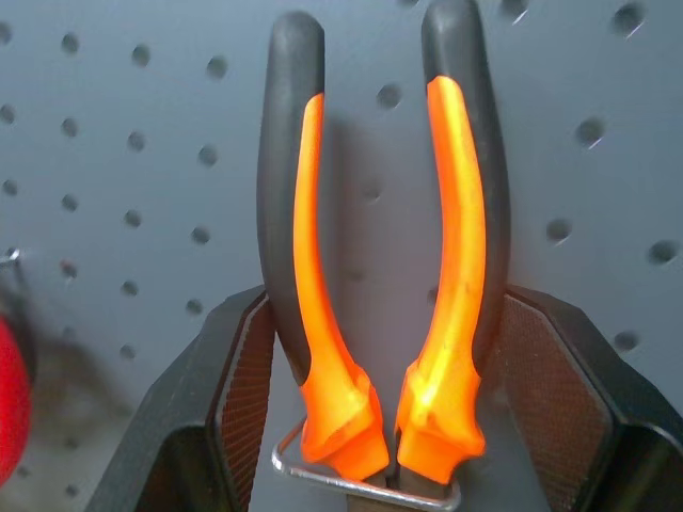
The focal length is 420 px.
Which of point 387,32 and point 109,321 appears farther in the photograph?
point 109,321

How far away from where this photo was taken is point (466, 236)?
0.265ft

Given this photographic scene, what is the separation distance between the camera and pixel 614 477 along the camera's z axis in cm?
6.1

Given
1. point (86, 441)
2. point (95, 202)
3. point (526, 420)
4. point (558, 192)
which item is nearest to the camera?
point (526, 420)

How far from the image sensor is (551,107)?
0.10m

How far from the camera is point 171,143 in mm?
119

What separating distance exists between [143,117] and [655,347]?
0.15 m

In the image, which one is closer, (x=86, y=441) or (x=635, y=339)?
(x=635, y=339)

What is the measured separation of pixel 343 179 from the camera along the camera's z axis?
0.364ft

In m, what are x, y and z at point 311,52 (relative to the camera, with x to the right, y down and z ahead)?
(-0.005, -0.039, 0.080)

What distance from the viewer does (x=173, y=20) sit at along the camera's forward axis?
0.11 meters

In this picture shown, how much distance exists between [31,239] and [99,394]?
0.06 metres

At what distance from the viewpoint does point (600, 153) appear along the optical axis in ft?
0.32

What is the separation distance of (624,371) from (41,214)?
6.30 inches

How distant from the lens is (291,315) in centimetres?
8.4

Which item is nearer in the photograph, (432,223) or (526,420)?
(526,420)

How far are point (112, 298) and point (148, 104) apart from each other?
0.06m

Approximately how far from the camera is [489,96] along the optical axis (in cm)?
8.0

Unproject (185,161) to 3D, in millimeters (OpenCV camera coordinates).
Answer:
(-43, -27, 119)

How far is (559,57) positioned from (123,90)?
0.373 feet

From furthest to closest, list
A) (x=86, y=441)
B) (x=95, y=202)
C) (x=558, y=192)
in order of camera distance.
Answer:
(x=86, y=441)
(x=95, y=202)
(x=558, y=192)

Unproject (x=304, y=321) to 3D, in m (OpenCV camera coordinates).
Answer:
(-0.006, 0.013, 0.084)
